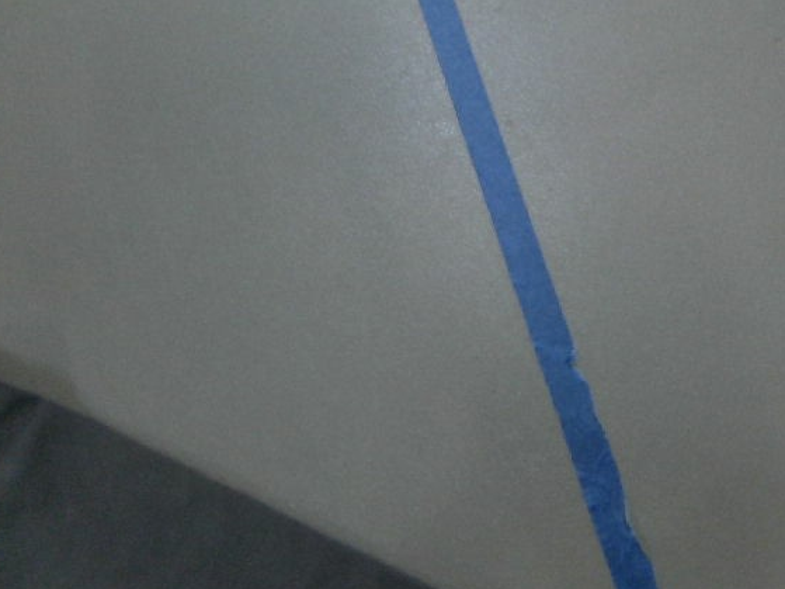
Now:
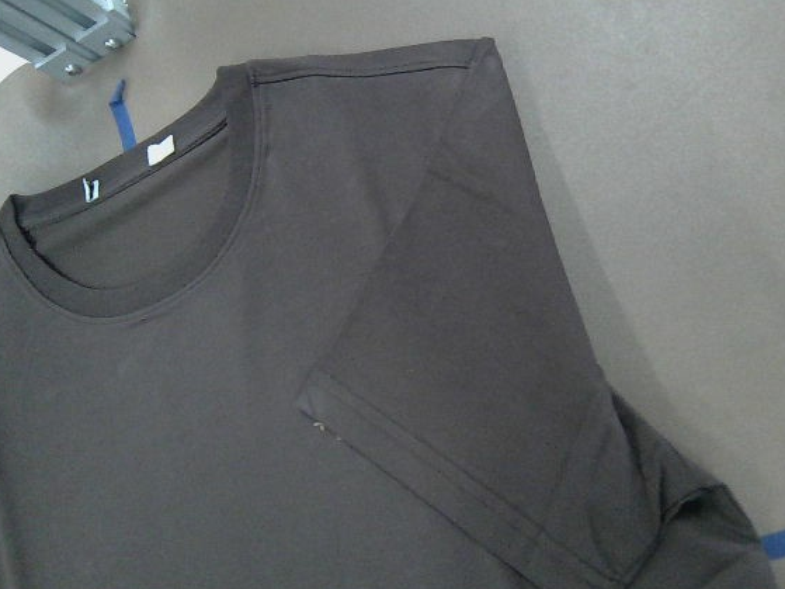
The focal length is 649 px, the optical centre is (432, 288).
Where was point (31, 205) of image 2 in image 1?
out of view
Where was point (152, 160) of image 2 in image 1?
out of view
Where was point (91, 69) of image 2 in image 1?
out of view
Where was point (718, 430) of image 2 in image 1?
out of view
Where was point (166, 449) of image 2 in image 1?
out of view
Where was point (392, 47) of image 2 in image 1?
out of view
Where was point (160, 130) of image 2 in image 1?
out of view
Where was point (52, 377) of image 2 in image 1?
out of view
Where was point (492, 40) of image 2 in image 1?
out of view
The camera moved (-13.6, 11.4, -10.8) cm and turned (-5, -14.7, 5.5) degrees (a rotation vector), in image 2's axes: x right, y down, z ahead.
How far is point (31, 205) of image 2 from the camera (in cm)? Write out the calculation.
Match in image 1: out of view, so can't triangulate
Depth ~ 41.9 cm
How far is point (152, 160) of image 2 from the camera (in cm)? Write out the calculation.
Match in image 1: out of view, so can't triangulate
Depth ~ 39.0 cm
